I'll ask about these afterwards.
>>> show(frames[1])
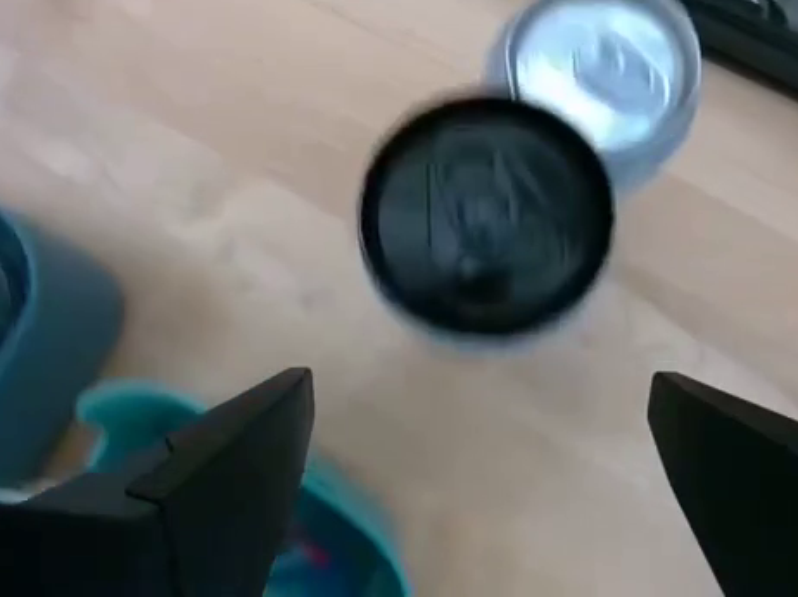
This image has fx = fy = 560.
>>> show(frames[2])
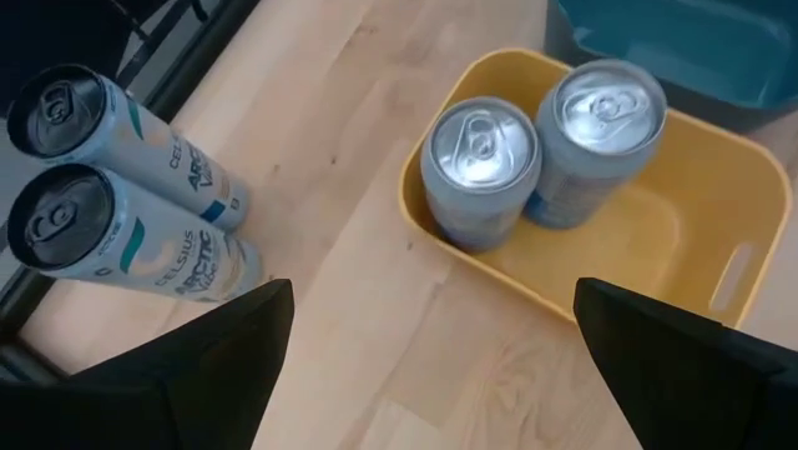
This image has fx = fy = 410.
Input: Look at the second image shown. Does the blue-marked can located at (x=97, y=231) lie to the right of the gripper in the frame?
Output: nope
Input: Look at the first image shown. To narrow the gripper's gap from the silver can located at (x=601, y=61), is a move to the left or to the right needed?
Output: right
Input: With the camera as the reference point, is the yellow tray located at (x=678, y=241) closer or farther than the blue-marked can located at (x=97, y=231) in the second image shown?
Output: farther
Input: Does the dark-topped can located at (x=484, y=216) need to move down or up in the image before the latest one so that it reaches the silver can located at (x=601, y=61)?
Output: up
